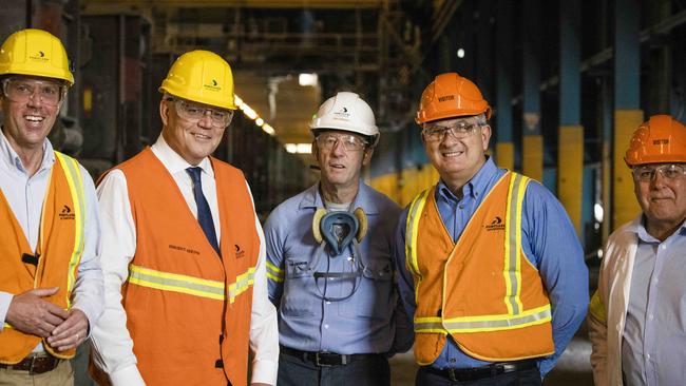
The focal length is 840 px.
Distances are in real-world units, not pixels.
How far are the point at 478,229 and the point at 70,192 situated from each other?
1.55 metres

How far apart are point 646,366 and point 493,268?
26.0 inches

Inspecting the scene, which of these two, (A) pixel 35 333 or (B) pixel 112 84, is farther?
(B) pixel 112 84

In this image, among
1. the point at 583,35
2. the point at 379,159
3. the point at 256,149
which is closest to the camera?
the point at 583,35

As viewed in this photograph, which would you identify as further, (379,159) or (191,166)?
(379,159)

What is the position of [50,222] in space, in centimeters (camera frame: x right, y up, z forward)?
(-103, -10, 294)

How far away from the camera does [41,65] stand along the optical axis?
301 centimetres

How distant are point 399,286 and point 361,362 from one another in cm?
37

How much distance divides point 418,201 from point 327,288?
0.58 meters

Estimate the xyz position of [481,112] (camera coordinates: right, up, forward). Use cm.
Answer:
(57, 33, 346)

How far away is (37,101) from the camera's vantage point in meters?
2.96

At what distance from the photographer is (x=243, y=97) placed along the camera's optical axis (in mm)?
27047

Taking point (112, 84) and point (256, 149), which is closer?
point (112, 84)

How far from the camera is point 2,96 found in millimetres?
3008

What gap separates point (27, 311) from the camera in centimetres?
277

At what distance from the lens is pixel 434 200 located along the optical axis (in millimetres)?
3512

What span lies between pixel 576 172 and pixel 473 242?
11.2 metres

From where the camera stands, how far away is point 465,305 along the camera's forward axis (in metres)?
3.24

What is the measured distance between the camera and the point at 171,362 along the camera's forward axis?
293 cm

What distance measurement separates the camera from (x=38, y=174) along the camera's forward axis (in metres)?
2.98

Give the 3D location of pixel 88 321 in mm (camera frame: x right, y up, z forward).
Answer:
(-865, -435, 2844)

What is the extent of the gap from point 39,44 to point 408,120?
2422cm

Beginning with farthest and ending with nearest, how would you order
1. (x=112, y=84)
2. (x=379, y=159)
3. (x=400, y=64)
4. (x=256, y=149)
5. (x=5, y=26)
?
(x=379, y=159), (x=400, y=64), (x=256, y=149), (x=112, y=84), (x=5, y=26)
